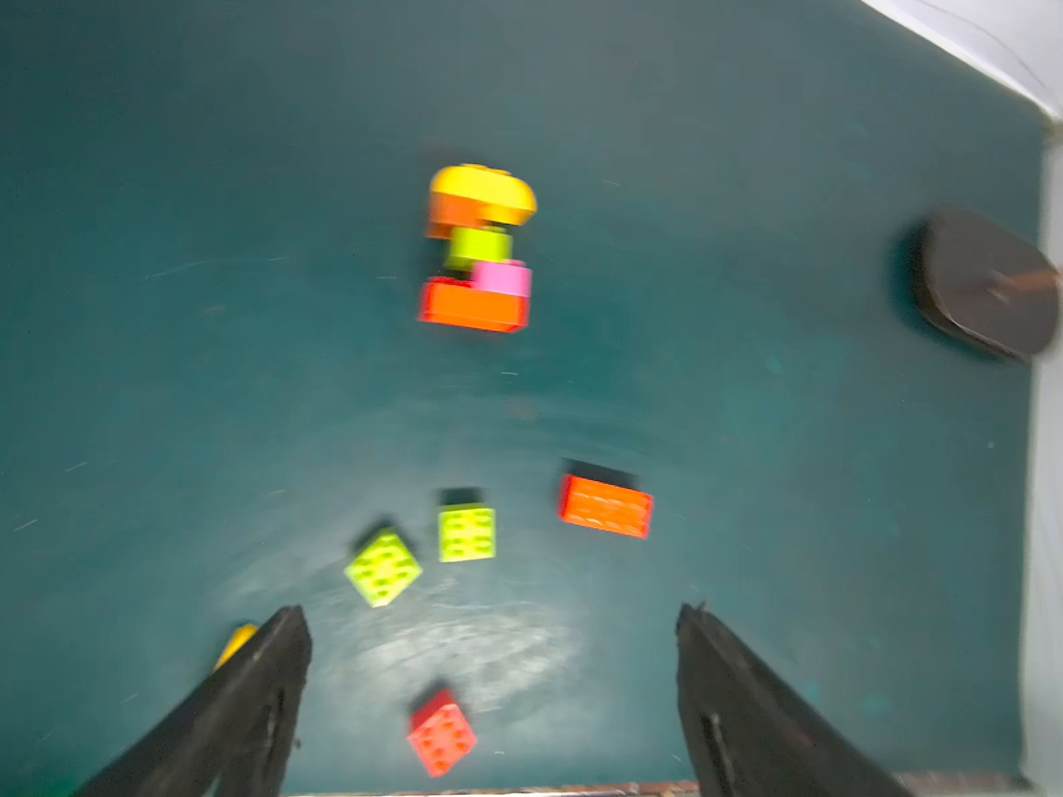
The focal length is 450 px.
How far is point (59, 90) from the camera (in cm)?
26.8
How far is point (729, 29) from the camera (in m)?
0.409
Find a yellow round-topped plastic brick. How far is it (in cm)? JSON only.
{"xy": [491, 187], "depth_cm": 30.2}
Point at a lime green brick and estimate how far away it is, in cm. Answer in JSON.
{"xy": [385, 567], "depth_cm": 28.7}
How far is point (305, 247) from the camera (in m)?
0.302
